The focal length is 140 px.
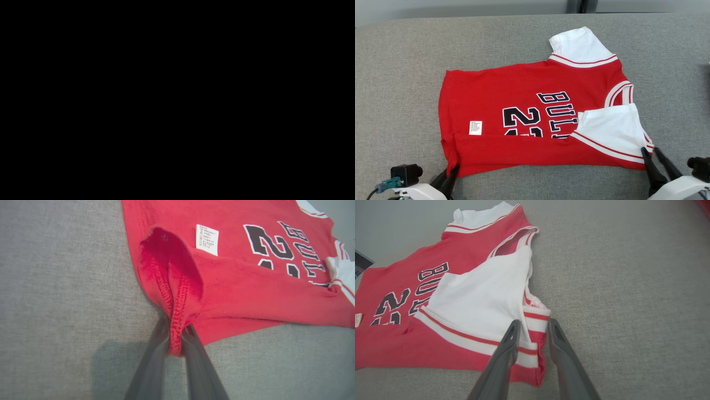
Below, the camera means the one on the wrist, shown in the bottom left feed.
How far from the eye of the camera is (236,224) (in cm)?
16.5

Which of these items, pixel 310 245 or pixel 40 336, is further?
pixel 310 245

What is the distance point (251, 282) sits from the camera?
147 millimetres

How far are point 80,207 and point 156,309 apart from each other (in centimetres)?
10.9

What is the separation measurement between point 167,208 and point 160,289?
0.087 m

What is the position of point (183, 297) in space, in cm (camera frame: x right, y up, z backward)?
(0.4, 0.6, -9.8)

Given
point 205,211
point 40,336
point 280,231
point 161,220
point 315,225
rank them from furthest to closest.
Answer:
point 315,225 > point 280,231 > point 205,211 > point 161,220 > point 40,336

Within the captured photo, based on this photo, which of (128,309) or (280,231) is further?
(280,231)

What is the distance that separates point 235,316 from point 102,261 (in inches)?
5.03

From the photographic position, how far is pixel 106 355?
0.314 ft

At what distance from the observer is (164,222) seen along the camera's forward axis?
0.126 meters

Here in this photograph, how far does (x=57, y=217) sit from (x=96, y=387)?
0.134 meters

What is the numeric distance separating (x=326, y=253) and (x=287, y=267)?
0.144m

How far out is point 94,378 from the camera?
0.296 feet

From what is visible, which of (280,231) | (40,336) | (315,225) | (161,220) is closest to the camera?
(40,336)

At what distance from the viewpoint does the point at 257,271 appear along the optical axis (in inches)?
5.93

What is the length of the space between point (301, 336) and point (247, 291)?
4.55 inches

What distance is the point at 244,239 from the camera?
162mm

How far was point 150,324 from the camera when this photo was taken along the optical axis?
109 millimetres

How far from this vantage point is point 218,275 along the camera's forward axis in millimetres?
132

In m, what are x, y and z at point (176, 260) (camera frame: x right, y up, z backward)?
(-0.001, 0.036, -0.105)

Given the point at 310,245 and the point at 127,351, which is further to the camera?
the point at 310,245

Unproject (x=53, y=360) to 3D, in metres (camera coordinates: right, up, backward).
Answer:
(-0.081, -0.036, -0.084)
